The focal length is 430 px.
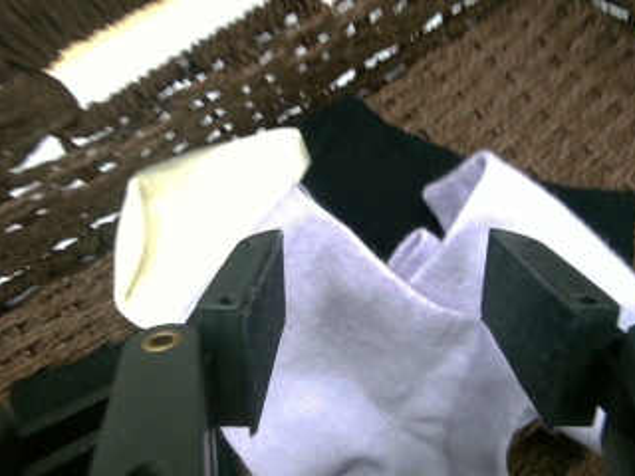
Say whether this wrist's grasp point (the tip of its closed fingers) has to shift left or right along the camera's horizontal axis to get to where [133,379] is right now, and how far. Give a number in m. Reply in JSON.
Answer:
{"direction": "left", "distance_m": 0.041}

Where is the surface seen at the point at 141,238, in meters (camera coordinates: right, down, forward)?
(-0.068, 0.000, 0.171)

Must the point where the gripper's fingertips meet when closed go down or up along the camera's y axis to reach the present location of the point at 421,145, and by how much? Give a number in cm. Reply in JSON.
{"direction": "up", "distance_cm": 4.1}

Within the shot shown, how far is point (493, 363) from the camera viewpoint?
0.095 m

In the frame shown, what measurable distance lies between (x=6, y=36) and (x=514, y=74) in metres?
0.196

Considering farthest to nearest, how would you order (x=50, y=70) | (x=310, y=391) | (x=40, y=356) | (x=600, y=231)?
(x=40, y=356) → (x=600, y=231) → (x=50, y=70) → (x=310, y=391)

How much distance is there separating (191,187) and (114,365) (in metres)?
0.073

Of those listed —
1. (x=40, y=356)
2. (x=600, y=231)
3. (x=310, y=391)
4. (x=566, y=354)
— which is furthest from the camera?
(x=40, y=356)

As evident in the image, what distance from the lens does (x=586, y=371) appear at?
0.067 m

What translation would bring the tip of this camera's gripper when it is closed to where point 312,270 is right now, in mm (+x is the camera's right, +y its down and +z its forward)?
(-17, 0, -8)

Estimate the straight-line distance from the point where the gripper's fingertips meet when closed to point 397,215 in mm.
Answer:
38

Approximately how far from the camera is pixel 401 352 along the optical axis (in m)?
0.114

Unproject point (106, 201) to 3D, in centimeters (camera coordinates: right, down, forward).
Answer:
(-8.6, -1.5, 17.9)

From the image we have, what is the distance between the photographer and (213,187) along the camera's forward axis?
17.8 centimetres

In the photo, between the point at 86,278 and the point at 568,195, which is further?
the point at 86,278

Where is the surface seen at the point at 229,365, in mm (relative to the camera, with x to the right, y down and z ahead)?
(-14, 21, 72)

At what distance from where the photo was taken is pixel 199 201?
0.176 metres

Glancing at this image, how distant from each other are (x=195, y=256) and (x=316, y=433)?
8.3 centimetres

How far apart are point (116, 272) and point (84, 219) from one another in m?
0.033

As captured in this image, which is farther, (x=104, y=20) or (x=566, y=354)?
(x=104, y=20)

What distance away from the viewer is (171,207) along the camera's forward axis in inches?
6.89

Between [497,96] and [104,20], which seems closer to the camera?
[104,20]

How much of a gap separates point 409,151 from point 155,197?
0.100m

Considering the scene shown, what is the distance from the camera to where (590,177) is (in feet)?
0.577

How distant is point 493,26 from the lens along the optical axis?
210 millimetres

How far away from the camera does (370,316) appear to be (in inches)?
4.07

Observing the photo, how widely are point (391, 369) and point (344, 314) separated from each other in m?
0.025
